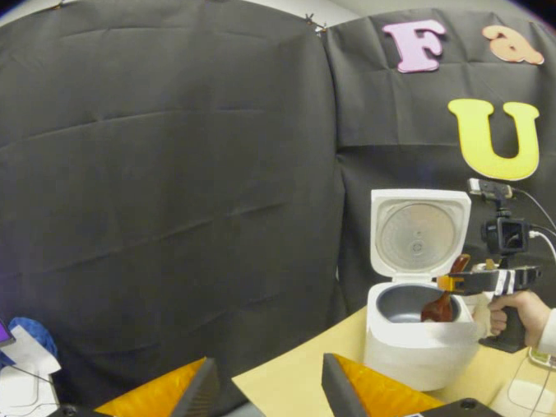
Operator: For pixel (119, 76) and pixel (289, 275), whose distance to the camera is larger?
Robot: pixel (289, 275)
Operator: Let me check the distance from pixel (175, 225) to pixel (106, 288). In mm, please. Number only.
Robot: 317
Operator: Is pixel (353, 136) farther from the camera than pixel (90, 336), or is it the other way around?
Robot: pixel (353, 136)
Operator: How do pixel (302, 322) and pixel (106, 288) compare, which is closer to the camera?
Robot: pixel (106, 288)
